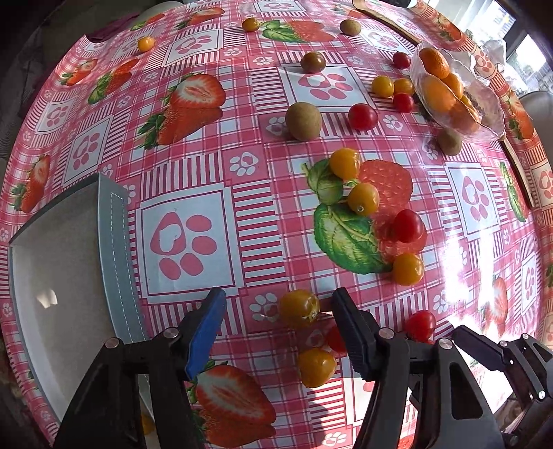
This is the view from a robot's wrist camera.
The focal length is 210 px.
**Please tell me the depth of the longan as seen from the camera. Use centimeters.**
approx. 12.1 centimetres

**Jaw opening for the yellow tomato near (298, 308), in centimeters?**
approx. 2.2 centimetres

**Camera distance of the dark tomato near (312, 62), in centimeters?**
approx. 13.9 centimetres

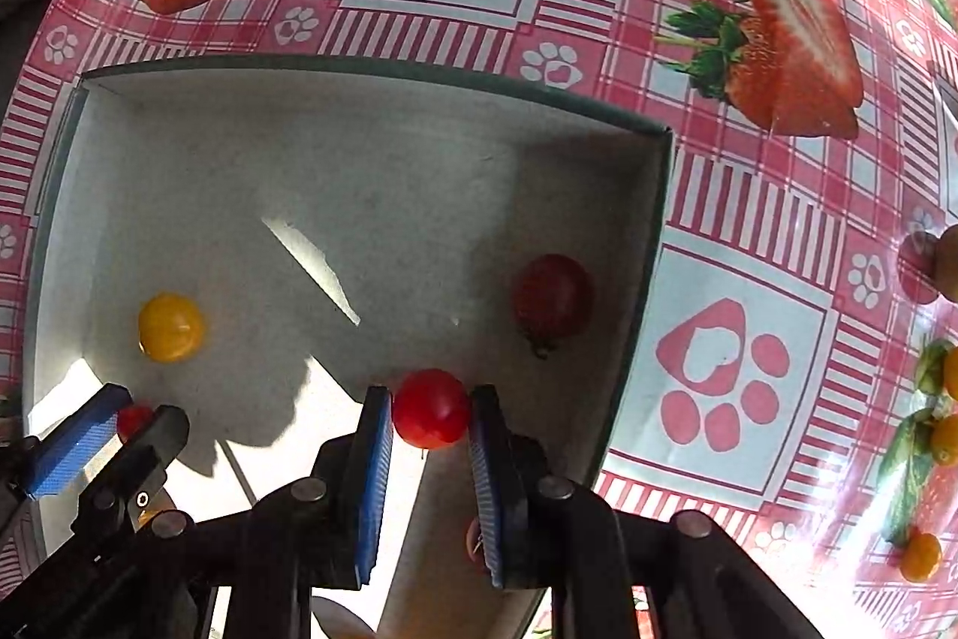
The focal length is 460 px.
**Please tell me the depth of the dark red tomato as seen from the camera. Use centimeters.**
approx. 11.1 centimetres

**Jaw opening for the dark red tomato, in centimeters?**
approx. 2.3 centimetres

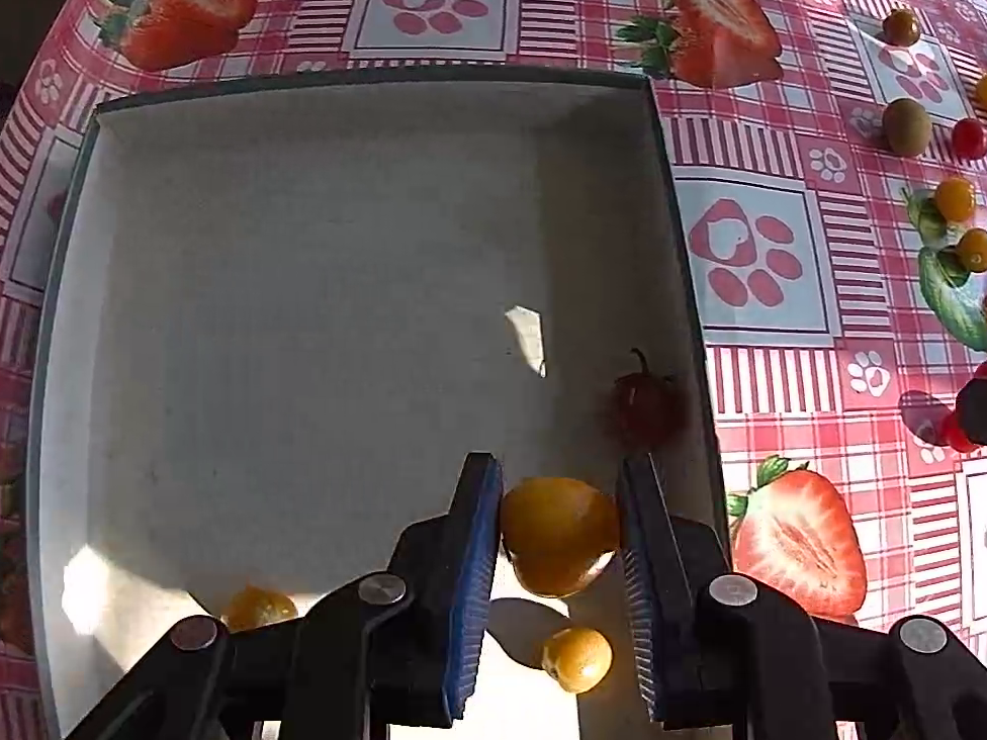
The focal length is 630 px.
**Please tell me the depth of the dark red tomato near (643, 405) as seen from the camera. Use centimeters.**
approx. 18.9 centimetres

